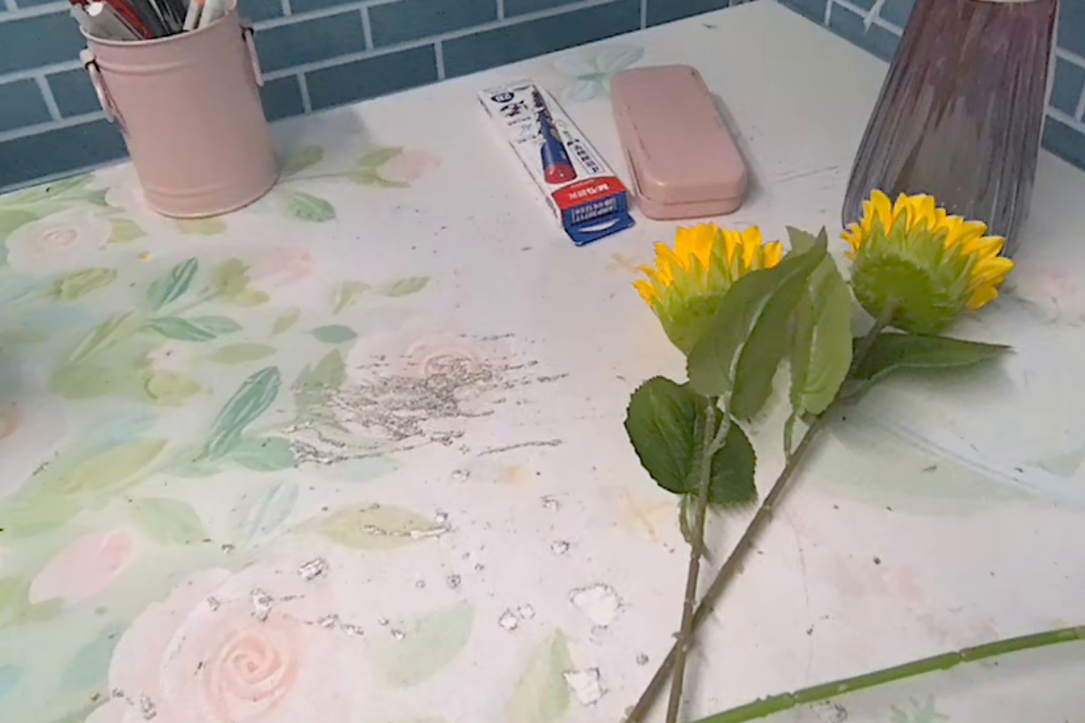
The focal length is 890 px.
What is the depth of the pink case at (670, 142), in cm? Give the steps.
Real size ≈ 7.4 cm
Edges: (625, 154), (727, 128)
Size in the image = sqrt((727 - 625)^2 + (154 - 128)^2) = 105 px
Distance from the camera = focal length * real size / size in the image = 890 * 7.4 / 105 = 62.7 cm
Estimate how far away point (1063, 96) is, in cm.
64.6
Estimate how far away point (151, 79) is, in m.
0.538
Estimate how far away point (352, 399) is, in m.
0.471
